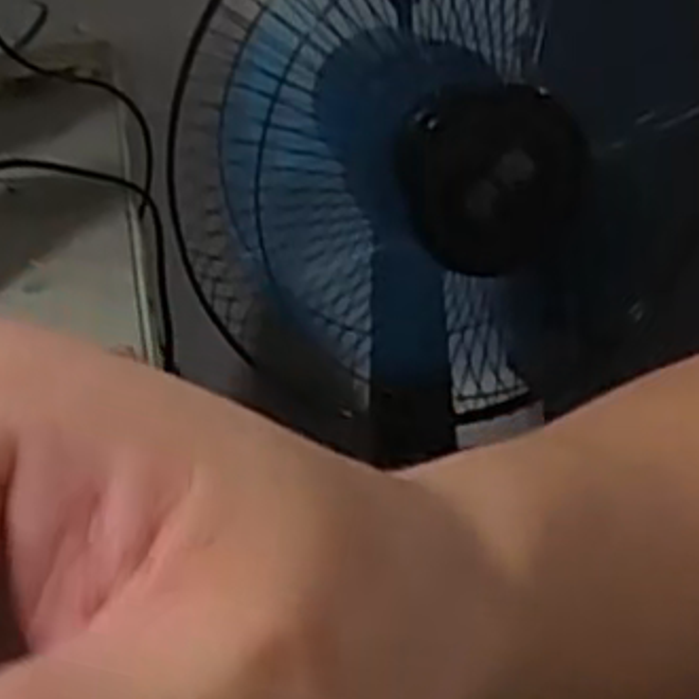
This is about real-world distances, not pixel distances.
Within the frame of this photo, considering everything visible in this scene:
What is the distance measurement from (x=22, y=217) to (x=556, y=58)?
0.334m

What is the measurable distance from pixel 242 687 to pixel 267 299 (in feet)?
1.898

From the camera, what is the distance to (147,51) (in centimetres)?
156.1

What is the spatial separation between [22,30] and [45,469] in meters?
1.005

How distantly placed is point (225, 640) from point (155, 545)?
0.013m

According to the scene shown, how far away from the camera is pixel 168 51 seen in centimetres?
155.8

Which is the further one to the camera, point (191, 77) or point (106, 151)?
point (106, 151)

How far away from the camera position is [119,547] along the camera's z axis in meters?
0.130

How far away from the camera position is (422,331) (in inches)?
32.01

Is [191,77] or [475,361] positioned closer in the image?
[191,77]

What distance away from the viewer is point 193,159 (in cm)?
72.9

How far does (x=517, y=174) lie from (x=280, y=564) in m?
0.571

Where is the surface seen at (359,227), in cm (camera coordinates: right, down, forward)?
(0.6, -8.0, 86.9)

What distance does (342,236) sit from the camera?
0.875 m

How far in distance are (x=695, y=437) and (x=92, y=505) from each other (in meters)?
0.179

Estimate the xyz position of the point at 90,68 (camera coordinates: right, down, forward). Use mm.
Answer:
(-196, -211, 985)

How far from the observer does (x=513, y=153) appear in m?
0.681

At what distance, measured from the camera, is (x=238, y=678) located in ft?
0.402

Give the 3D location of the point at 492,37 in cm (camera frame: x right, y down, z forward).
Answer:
(7.8, -17.2, 73.4)

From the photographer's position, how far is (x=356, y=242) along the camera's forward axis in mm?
879
